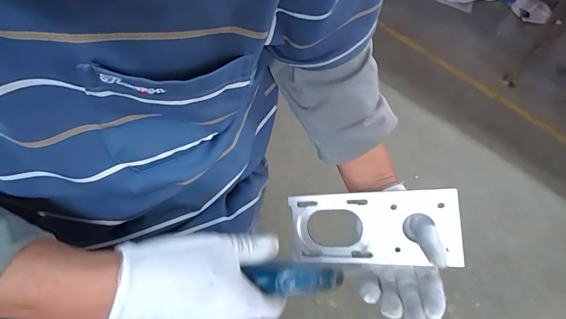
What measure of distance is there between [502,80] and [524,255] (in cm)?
79.4

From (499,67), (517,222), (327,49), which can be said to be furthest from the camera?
(499,67)

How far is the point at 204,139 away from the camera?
280 millimetres

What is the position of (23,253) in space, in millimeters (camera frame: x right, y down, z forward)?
(-157, 57, 200)

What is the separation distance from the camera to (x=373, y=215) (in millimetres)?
396

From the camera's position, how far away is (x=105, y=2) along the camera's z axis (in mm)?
157

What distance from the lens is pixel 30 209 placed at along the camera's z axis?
0.872ft

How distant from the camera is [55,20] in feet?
0.513

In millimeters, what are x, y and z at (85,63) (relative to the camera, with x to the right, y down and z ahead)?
(-106, -51, 176)

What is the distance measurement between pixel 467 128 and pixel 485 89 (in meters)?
0.251

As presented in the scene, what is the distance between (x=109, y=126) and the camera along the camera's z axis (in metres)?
0.228

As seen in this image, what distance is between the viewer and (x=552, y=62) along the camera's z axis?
5.152 feet

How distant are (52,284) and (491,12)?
200.6 cm

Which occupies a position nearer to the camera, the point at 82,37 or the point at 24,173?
the point at 82,37

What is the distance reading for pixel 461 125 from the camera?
1261 mm

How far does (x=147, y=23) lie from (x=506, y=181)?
1279 millimetres

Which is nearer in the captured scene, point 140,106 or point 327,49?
point 140,106

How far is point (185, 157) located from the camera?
278 millimetres

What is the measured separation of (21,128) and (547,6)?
86.25 inches

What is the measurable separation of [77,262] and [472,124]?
1383 mm

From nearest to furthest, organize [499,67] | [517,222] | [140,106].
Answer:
1. [140,106]
2. [517,222]
3. [499,67]

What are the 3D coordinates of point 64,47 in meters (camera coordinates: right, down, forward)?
(-0.111, -0.057, 0.169)

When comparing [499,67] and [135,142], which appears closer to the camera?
[135,142]
